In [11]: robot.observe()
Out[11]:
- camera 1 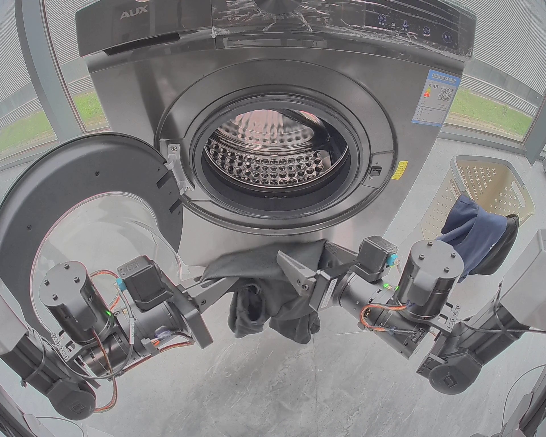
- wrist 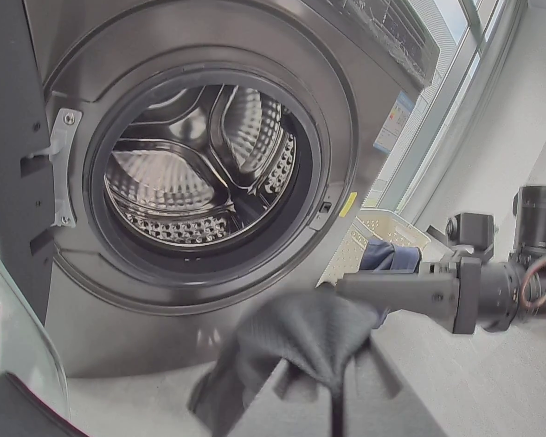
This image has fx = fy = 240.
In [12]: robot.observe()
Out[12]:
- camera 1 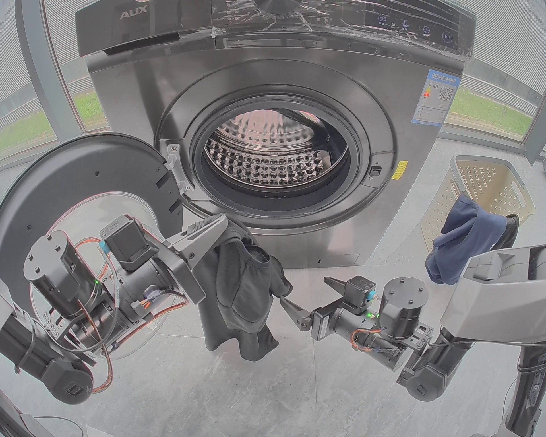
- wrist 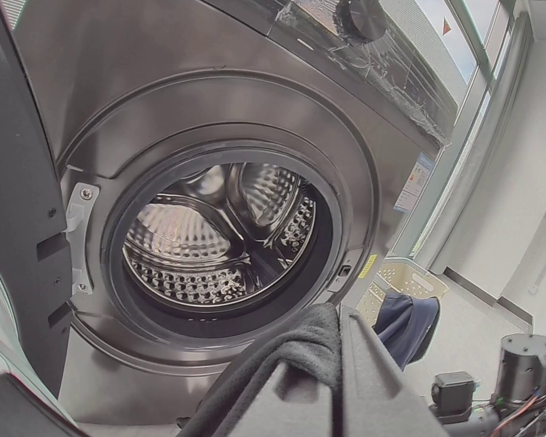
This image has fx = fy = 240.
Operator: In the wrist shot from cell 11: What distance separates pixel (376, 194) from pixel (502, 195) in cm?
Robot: 118 cm
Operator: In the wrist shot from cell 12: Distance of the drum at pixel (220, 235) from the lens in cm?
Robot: 63 cm
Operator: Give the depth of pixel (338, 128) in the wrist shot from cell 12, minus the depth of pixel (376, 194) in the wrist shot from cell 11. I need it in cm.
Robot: -175 cm
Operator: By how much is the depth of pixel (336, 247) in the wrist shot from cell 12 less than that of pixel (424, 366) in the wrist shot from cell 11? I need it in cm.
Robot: 35 cm
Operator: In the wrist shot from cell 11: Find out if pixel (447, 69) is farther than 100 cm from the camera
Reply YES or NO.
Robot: YES
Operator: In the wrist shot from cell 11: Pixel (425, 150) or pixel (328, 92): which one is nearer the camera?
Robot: Pixel (328, 92)
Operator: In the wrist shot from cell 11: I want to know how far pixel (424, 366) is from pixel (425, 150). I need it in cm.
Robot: 168 cm
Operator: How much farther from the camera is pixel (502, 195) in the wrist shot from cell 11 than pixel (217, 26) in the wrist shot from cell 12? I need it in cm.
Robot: 134 cm
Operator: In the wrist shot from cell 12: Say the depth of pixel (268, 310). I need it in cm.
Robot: 43 cm
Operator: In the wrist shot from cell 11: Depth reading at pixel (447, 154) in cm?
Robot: 166 cm
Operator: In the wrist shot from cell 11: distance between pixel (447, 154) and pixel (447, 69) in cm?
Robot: 75 cm
